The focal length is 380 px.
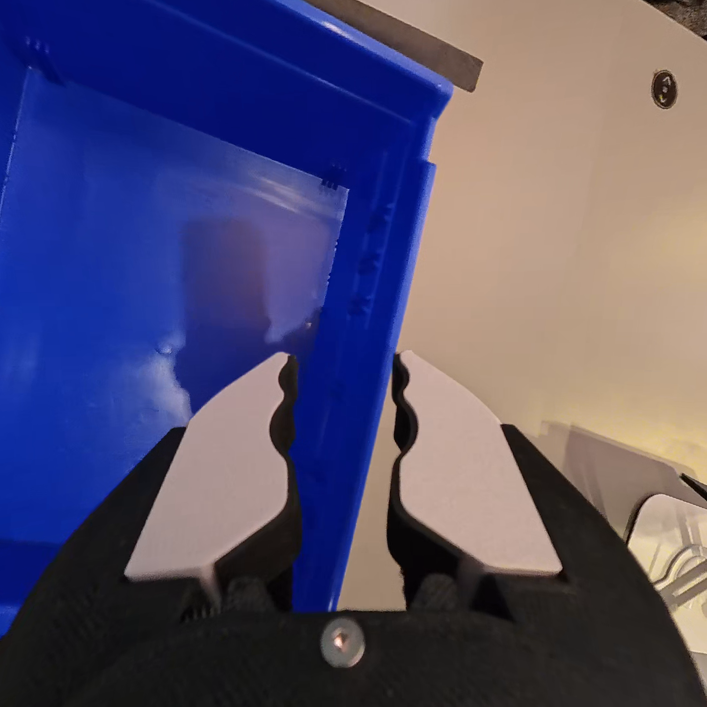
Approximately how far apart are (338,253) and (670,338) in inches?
15.31

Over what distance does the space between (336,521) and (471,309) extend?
196 mm

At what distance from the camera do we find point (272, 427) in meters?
0.094

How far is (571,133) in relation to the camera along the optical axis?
1.052 feet

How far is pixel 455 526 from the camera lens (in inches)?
2.68

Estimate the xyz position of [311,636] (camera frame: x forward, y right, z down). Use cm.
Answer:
(4.8, -0.6, 3.8)

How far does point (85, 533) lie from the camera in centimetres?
6.6

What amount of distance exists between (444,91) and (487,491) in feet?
0.565

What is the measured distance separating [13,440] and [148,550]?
214mm

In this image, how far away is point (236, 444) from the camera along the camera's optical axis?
8.7 cm

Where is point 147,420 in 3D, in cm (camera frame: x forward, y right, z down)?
(22.8, -12.7, 4.2)

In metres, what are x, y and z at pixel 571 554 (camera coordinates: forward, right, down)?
(0.063, 0.038, 0.035)

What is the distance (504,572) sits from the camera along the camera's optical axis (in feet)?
0.199

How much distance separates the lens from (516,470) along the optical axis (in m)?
0.081

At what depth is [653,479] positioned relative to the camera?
41.4 centimetres

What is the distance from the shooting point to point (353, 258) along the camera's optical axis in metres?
0.230
